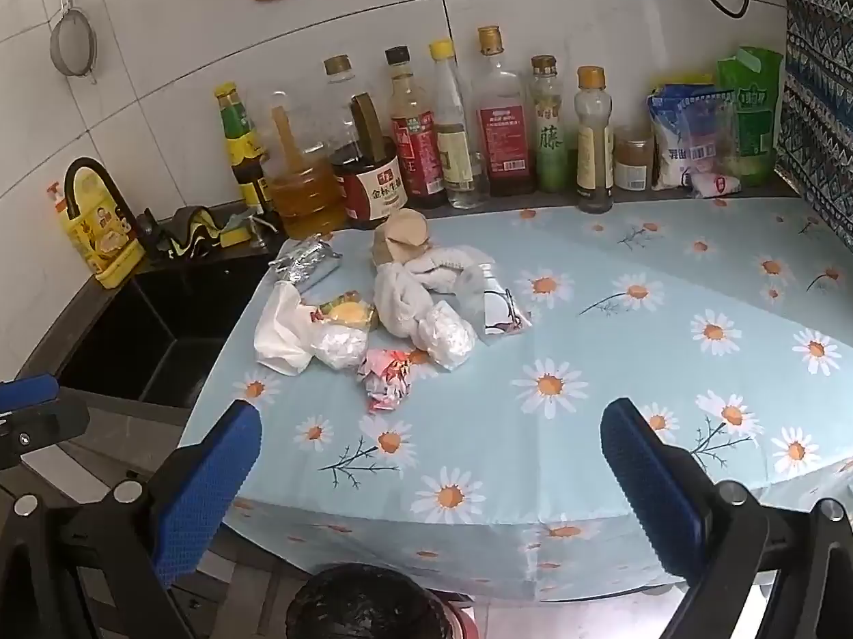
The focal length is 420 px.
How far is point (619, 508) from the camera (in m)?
0.258
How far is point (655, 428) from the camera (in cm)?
29.9
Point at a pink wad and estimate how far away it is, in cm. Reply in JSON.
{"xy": [388, 377], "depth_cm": 36.0}
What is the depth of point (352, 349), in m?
0.403
